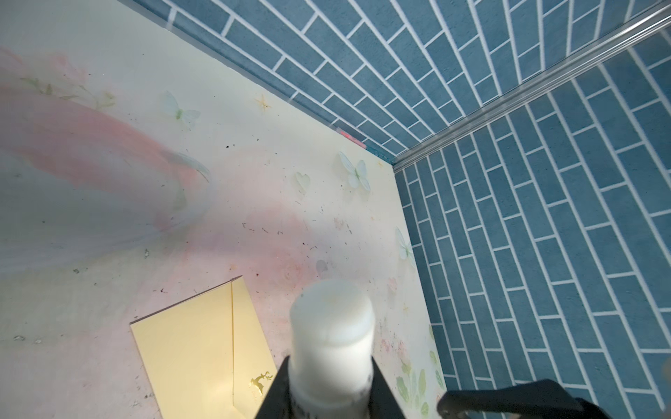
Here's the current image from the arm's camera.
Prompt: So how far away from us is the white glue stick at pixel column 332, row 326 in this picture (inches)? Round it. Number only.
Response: 2

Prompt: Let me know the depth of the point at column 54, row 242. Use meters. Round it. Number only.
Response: 0.19

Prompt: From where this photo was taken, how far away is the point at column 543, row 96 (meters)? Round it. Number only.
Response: 0.55

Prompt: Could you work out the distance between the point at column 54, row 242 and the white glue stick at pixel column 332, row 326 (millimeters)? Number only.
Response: 255

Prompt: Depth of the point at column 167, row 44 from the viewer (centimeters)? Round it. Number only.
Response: 31

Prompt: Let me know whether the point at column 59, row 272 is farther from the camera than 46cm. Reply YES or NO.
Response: NO

